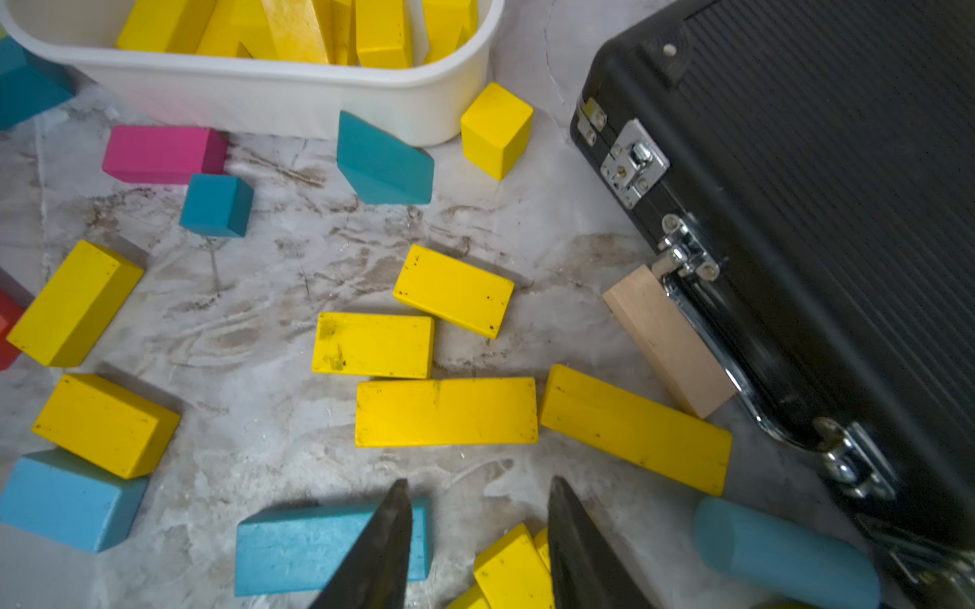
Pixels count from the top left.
From the teal block at (387,170) to the yellow bar at (665,440): what is the 3D move in camera-relative left/right, up/down and forward/back?
[A] 14 cm left, then 13 cm down, then 2 cm back
[B] 14 cm left, then 13 cm up, then 2 cm back
[C] 14 cm right, then 13 cm up, then 2 cm back
[D] 14 cm right, then 13 cm down, then 2 cm back
D
Toward which side of the frame must the yellow bar be moved to get to the white bin at (252,96)? Choose left or right.
[A] right
[B] left
B
Which lateral direction in the image, right or left, should the pink block at (150,155) be shifted to align with the gripper?
[A] left
[B] right
B
Toward the white bin at (252,96), does the yellow bar need to move up or down in the image?
[A] down
[B] up
B
From the yellow bar, is the pink block at (150,155) down or up in the frame?
[A] down
[B] up
B
